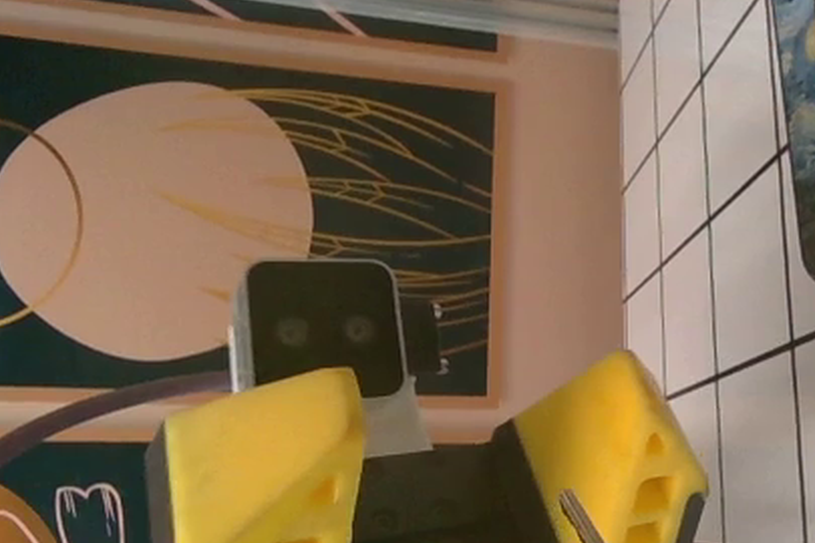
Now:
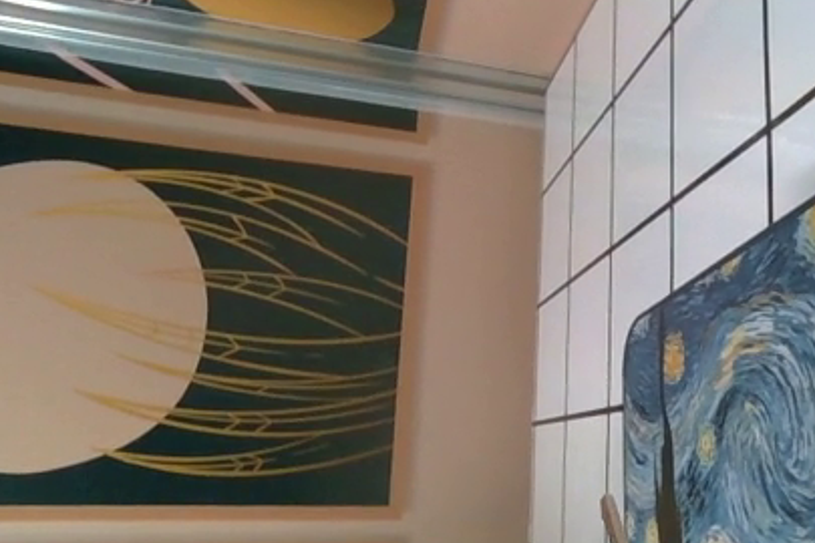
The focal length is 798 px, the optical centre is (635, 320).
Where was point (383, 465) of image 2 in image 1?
[480, 358]
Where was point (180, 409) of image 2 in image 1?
hidden
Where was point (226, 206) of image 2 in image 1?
[327, 120]
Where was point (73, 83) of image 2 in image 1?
[189, 14]
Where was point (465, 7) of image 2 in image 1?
out of view
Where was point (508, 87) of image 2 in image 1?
[580, 6]
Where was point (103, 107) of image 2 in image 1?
[215, 34]
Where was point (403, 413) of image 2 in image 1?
[496, 308]
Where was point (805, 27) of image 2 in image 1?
out of view
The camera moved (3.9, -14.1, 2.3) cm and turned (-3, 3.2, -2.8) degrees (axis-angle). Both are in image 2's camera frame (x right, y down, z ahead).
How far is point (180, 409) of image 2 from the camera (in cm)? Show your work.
In image 1: hidden, so can't triangulate
Estimated depth ~ 66.0 cm
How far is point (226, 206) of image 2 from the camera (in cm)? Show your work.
In image 1: (327, 120)
Lens distortion: small
Corrected for the turn = (327, 120) rotated by (3, -3.2, 2.8) degrees = (281, 53)
Disparity in y = 53 - 206 = -153 px
Pixels from centre = 53 - 320 = -267 px
Depth = (focal length * move down - pixels from centre * move ahead) / disparity = (798 * (-14.1) - (-267) * 2.3) / (-153) = (-11251.8 - (-614.1)) / (-153) = -10637.7 / (-153) = 69.5 cm
